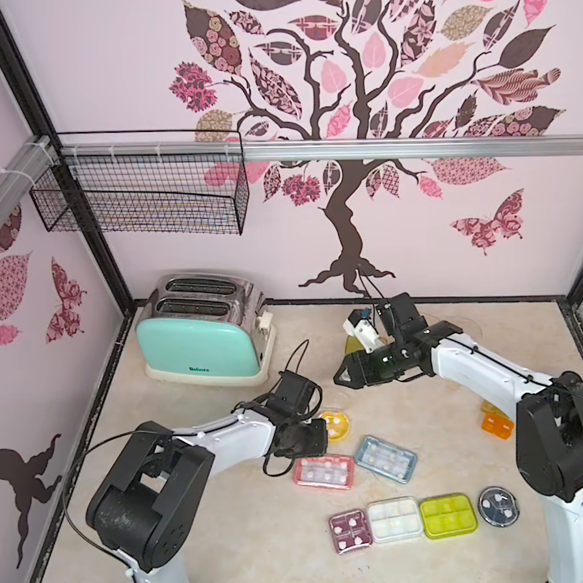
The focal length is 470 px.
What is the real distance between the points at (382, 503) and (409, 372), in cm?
32.9
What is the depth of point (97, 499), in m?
0.489
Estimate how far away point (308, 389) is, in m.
0.793
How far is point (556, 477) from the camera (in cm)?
54.8
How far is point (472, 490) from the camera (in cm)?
90.8
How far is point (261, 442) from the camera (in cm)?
66.4
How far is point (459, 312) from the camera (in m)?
1.237
